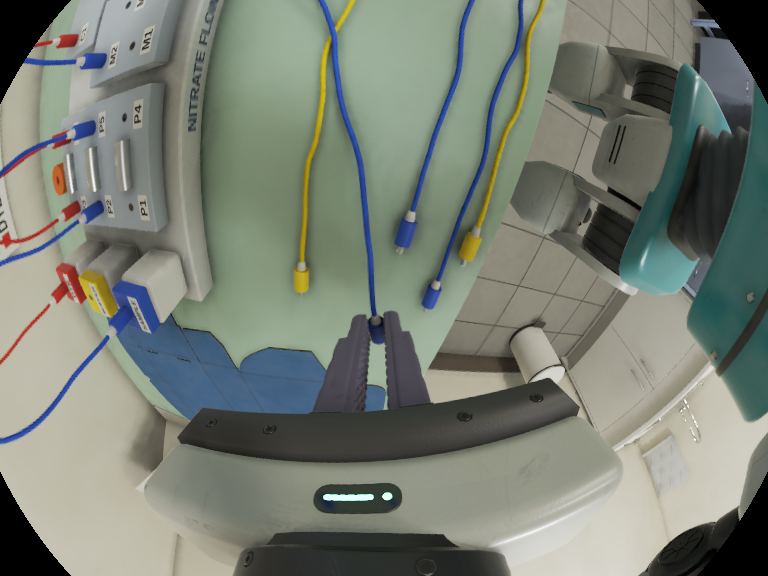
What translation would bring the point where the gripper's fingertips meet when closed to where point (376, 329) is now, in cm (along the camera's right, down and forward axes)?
(0.0, 0.1, -0.9)

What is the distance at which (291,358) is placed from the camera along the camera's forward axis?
12.04 inches

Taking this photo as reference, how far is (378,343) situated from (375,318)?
28mm

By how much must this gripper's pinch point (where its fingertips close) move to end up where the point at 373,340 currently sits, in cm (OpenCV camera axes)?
(-0.3, 1.2, 0.3)

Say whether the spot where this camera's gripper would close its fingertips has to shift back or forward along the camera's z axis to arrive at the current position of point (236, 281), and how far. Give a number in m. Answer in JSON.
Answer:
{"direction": "forward", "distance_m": 0.031}

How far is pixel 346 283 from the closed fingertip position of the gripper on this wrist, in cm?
5.9

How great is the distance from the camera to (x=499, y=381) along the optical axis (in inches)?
57.08

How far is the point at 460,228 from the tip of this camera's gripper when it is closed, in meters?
0.11

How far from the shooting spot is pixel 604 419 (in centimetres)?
111.1

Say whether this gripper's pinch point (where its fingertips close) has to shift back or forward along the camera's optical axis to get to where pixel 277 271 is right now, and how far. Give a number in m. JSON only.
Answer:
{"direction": "forward", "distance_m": 0.026}

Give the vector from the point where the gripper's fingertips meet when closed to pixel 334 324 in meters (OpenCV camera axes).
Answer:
(-0.048, 0.009, 0.068)

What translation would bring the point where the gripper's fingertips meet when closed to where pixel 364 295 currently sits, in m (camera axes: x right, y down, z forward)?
(-0.013, -0.024, 0.046)

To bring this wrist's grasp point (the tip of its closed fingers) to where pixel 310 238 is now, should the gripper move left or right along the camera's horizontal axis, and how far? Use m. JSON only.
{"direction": "left", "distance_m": 0.058}

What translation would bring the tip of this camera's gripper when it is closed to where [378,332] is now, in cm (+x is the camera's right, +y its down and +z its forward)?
(0.1, 0.4, -0.6)

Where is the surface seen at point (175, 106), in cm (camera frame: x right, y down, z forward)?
(-15.1, -13.2, 10.8)

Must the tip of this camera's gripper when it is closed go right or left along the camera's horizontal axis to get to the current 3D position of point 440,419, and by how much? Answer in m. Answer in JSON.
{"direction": "right", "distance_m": 0.022}

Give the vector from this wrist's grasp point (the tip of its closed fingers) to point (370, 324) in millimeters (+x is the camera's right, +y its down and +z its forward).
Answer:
(-5, -3, -7)

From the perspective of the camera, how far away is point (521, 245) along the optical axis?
110.9 cm
